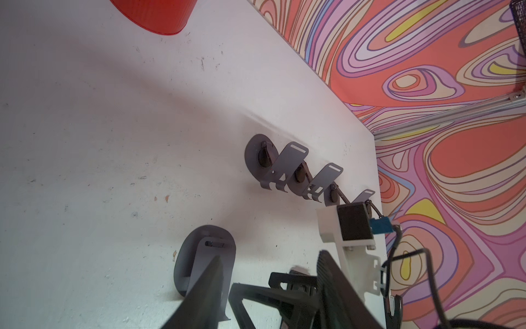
**does the gripper need to shift left to line up with the stand seen at (205, 256)
Write 1 for yes and 0 for no.**
1

**How far does the hand need to go straight ahead to be even with the stand seen at (205, 256)? Reply in plain English.**
The forward distance from the fingertips along the gripper's pointing direction to the stand seen at (205, 256) is 8.9 cm.

